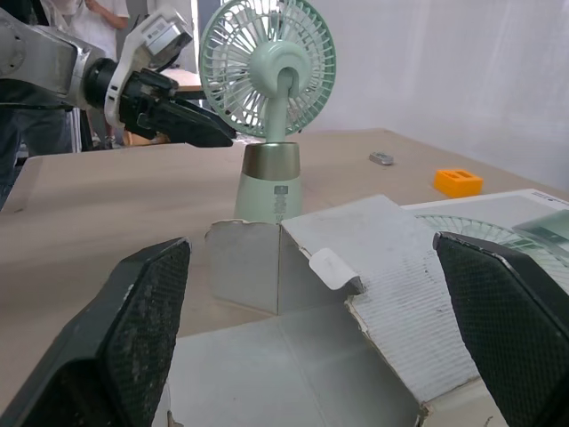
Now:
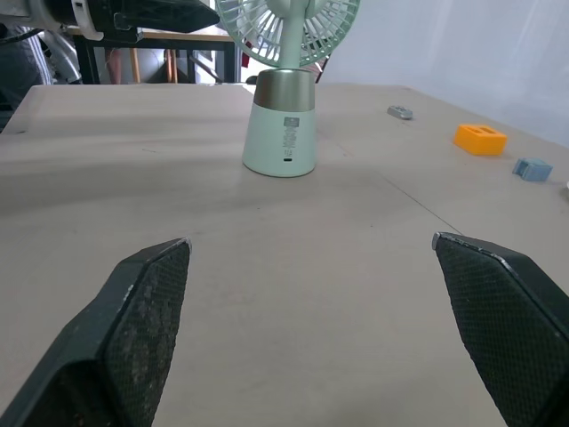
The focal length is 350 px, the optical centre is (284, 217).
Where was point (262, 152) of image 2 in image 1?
[255, 218]
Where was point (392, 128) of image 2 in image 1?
[375, 176]
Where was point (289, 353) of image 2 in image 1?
out of view
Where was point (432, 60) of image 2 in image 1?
[407, 104]
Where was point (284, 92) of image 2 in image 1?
[272, 164]
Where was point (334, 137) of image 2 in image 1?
[321, 191]
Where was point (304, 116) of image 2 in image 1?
[292, 183]
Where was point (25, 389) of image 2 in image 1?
on the gripper
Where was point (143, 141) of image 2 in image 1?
[139, 211]
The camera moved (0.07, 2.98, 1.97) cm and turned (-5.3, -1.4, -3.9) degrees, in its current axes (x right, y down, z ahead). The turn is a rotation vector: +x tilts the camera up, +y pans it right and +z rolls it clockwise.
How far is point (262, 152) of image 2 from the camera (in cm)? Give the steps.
In image 1: (255, 218)
Lens distortion: small
With the camera's turn undone = (255, 218) rotated by (5.3, 1.4, 3.9) degrees = (265, 184)
Disparity in y = 184 - 152 = 32 px
Pixels from centre = 184 - 217 = -33 px
Depth = (focal length * move down - pixels from centre * move ahead) / disparity = (350 * 2.98 - (-33) * 1.97) / 32 = (1043 - (-65.01)) / 32 = 1108.01 / 32 = 34.6 cm
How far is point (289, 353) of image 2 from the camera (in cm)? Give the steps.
In image 1: out of view, so can't triangulate
Estimated depth ~ 18.0 cm
